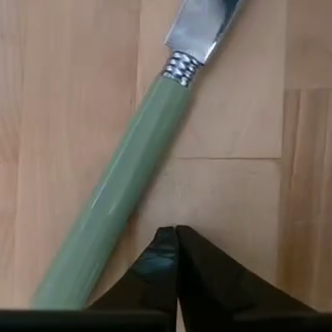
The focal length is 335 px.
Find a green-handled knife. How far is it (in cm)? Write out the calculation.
Position in the image: (116, 196)
Endpoints: (120, 145), (158, 164)
Apparent span = √((158 - 120)² + (164 - 145)²) = 42 px
True span ≈ 1.3 cm
Distance from the camera = focal length · true span / apparent span = 335 · 1.3 / 42 = 10.4 cm
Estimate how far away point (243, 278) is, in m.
0.070
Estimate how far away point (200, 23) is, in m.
0.095
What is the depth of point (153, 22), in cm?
10.1
